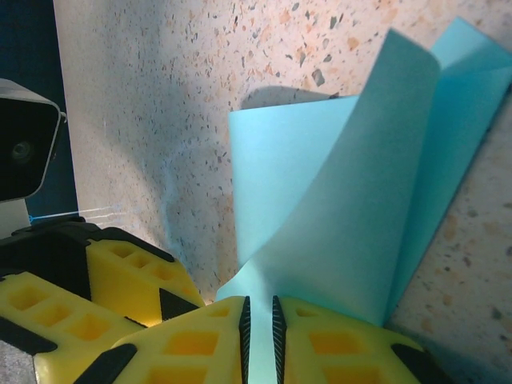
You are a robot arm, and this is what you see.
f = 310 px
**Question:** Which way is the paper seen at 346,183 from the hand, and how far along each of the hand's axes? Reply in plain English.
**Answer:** Move 0.7 inches to the right, 1.7 inches up and 0.1 inches back.

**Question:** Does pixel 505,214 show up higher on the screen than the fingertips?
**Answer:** Yes.

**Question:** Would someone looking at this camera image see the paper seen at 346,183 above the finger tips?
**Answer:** Yes.

